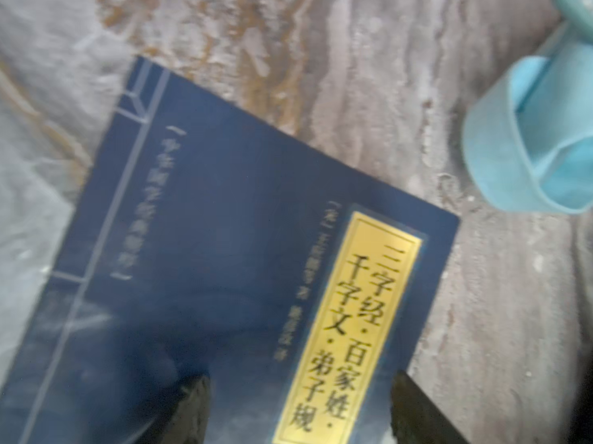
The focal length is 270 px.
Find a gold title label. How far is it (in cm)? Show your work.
Position in the image: (349, 338)
Opposite edges: (311, 326), (381, 351)
Span in the image = √((381 − 311)² + (351 − 326)²) = 74 px
True span ≈ 3.2 cm
Distance = focal length × true span ÷ span in the image = 270 × 3.2 ÷ 74 = 11.7 cm
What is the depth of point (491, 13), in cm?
14.7
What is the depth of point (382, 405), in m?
0.113
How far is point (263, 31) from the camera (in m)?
0.103
